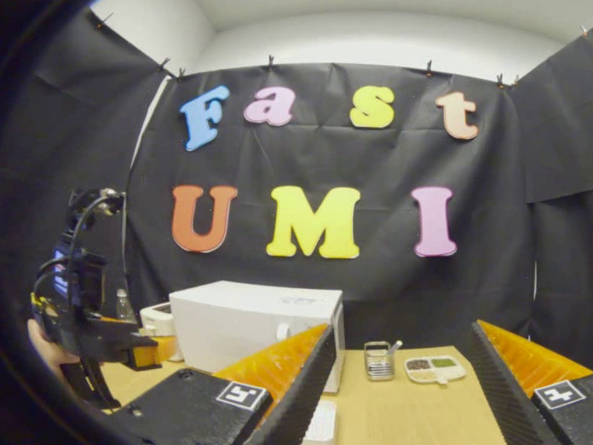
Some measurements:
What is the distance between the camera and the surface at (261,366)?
around 10.7 cm

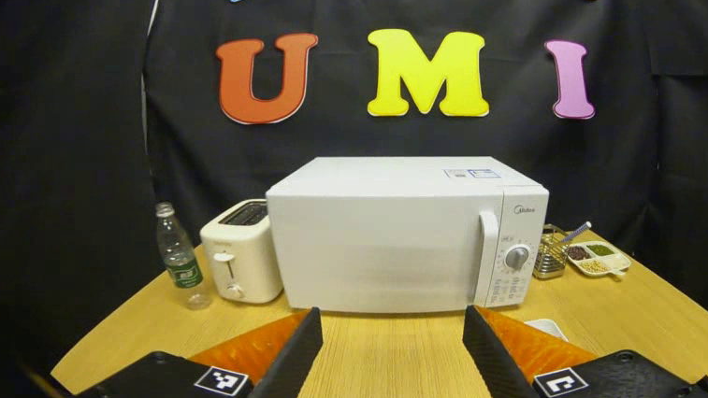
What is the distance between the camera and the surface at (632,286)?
around 37.8 cm

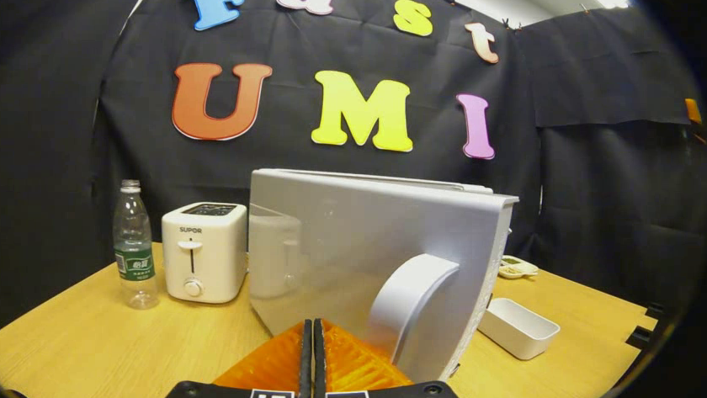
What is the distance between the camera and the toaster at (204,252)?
around 33.3 cm

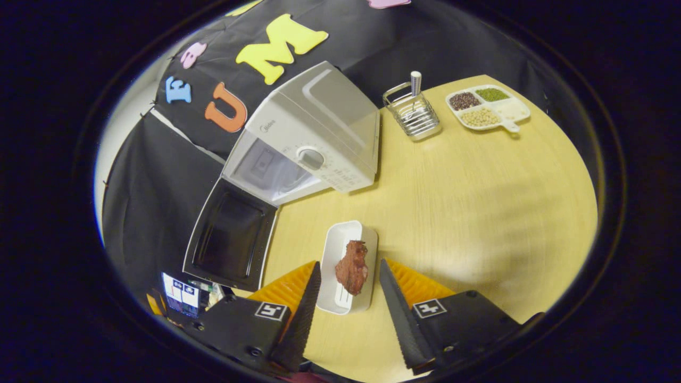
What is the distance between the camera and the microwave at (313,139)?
around 22.5 cm

